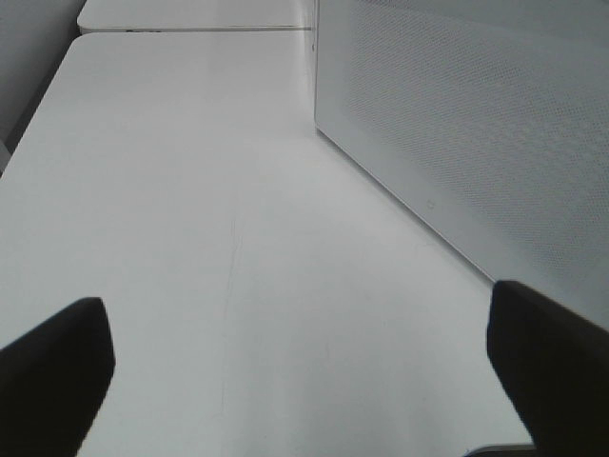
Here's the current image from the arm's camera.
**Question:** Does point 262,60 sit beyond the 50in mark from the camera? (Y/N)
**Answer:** N

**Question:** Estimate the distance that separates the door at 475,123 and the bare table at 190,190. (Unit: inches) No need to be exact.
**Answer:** ~11in

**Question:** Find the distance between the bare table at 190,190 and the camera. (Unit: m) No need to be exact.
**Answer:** ~0.49m

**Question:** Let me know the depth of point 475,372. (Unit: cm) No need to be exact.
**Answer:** ~36cm

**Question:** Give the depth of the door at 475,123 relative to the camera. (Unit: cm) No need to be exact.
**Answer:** ~35cm

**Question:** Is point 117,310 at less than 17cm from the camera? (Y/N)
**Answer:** N

